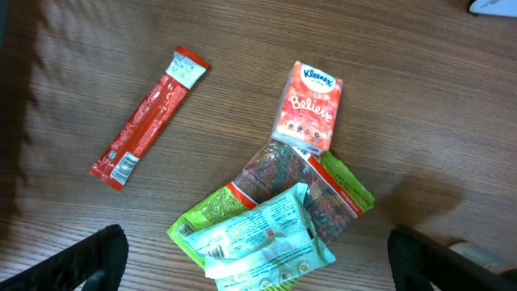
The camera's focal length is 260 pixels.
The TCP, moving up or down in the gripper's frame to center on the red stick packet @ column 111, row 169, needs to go 0.058 meters down.
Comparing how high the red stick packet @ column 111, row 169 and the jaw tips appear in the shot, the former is higher.
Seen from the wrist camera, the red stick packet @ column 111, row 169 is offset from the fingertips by 0.142 meters to the left.
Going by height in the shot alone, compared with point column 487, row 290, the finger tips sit higher.
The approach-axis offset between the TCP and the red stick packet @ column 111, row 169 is 0.145 meters.
